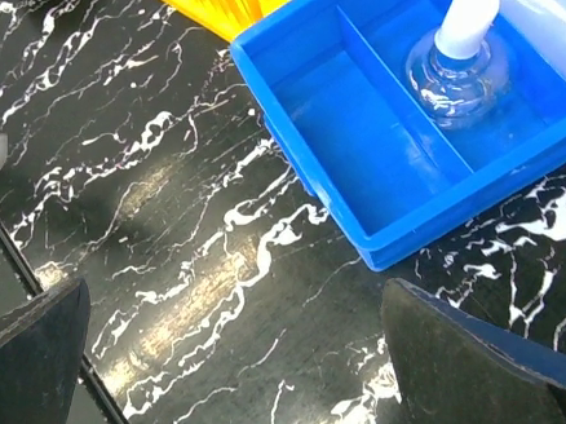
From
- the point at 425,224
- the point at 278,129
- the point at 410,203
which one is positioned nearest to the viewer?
the point at 425,224

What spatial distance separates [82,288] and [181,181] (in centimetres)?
32.7

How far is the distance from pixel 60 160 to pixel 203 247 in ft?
0.628

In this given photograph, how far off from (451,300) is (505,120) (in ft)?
0.476

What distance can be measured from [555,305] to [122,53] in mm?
456

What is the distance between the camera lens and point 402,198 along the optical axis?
15.88 inches

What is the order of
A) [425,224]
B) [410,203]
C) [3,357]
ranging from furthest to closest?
[410,203]
[425,224]
[3,357]

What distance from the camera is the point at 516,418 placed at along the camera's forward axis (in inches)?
3.16

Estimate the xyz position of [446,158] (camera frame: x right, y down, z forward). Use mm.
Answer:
(117, -39, 377)

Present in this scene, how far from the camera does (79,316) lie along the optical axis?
135mm

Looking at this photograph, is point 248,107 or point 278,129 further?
point 248,107

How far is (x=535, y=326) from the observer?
1.180 ft

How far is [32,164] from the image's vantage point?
509mm

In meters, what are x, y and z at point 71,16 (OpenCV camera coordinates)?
(-0.241, -0.224, 0.562)

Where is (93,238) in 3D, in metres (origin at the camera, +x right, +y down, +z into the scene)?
(-0.179, 0.025, 0.464)

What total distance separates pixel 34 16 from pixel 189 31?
0.701 ft

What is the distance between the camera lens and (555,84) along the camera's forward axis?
0.362 meters

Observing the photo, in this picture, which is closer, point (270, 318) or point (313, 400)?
point (313, 400)

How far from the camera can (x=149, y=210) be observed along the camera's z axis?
460 mm

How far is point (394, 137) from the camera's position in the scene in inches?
16.58

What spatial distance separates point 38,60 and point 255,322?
39.4 centimetres

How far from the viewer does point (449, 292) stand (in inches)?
14.93

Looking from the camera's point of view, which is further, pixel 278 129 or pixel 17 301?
pixel 17 301
